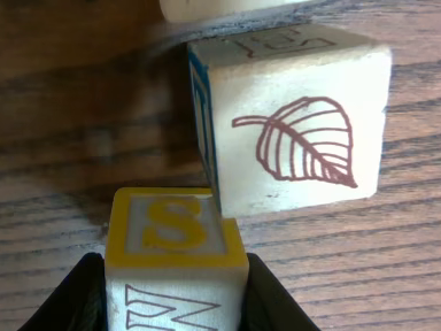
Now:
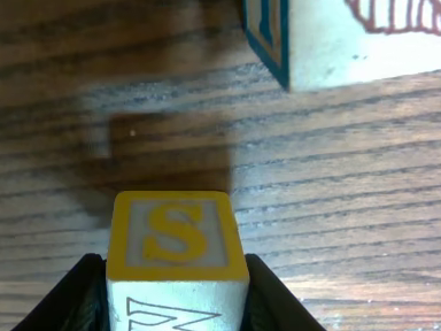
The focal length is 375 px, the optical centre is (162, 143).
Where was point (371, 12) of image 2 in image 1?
[277, 166]
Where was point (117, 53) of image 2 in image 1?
[94, 162]
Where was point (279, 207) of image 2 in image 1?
hidden
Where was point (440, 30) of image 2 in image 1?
[329, 178]
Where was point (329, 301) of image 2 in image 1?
out of view
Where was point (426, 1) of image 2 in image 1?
[316, 160]
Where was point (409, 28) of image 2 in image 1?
[306, 177]
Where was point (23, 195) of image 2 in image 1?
[7, 276]
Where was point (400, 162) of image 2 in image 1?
[335, 248]
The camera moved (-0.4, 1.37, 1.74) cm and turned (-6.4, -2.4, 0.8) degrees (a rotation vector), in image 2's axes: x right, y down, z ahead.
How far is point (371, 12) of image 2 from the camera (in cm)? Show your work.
Match in image 1: (277, 166)
Lens distortion: small
With the camera's turn undone = (277, 166) rotated by (6.4, 2.4, -0.8) degrees = (294, 122)
Disparity in y = 122 - 12 = 110 px
Pixels from centre = 122 - 143 = -21 px
Depth = (focal length × move down - pixels from centre × move ahead) / disparity = (375 × 1.37 - (-21) × 1.74) / 110 = (513.75 - (-36.54)) / 110 = 550.29 / 110 = 5.0 cm
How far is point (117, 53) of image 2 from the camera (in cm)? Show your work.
Match in image 1: (94, 162)
Lens distortion: small
With the camera's turn undone = (94, 162) rotated by (6.4, 2.4, -0.8) degrees = (110, 121)
Disparity in y = 121 - 53 = 68 px
Pixels from centre = 121 - 143 = -22 px
Depth = (focal length × move down - pixels from centre × move ahead) / disparity = (375 × 1.37 - (-22) × 1.74) / 68 = (513.75 - (-38.28)) / 68 = 552.03 / 68 = 8.1 cm
